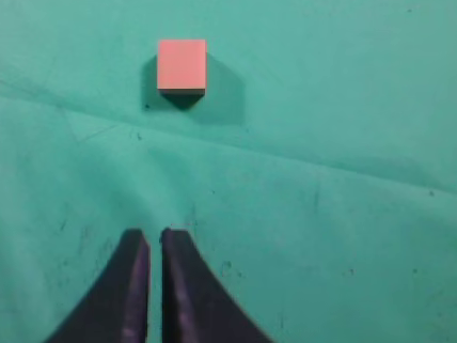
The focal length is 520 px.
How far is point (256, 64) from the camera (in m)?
0.370
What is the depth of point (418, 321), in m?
0.340
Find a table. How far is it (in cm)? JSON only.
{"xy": [345, 237], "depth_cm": 35.0}
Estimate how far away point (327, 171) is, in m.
0.356
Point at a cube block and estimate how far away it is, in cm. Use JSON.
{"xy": [180, 67], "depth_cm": 34.0}
